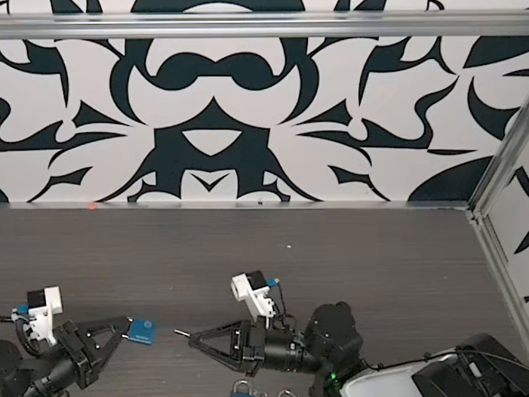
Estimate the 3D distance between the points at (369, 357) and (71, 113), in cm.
71.7
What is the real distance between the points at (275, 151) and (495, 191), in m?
0.486
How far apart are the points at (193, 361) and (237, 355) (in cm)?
6.4
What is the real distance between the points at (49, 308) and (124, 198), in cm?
53.5
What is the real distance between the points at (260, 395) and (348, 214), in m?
0.507
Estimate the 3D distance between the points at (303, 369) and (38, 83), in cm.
70.1
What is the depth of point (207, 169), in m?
1.213
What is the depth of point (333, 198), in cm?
128.4
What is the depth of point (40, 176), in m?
1.229
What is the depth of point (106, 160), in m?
1.189
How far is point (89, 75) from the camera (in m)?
1.045
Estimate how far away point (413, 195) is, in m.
1.276
